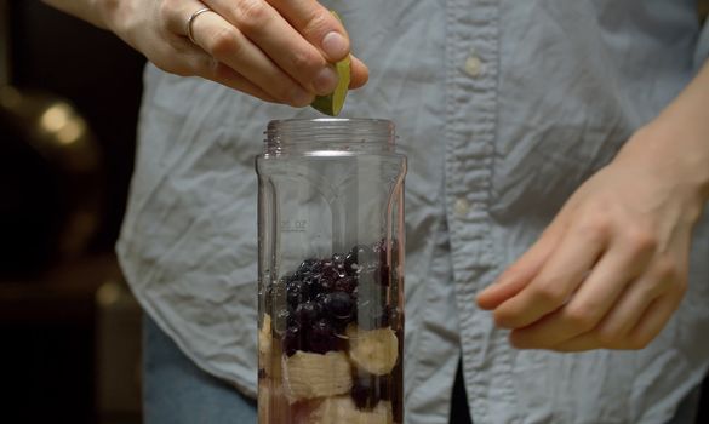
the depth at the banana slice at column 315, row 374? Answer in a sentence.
The camera is 83.2 cm from the banana slice at column 315, row 374.
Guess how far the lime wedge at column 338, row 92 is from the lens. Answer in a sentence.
The camera is 86.3 cm from the lime wedge at column 338, row 92.
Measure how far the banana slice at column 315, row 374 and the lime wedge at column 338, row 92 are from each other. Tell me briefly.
Looks like 14.7 cm.
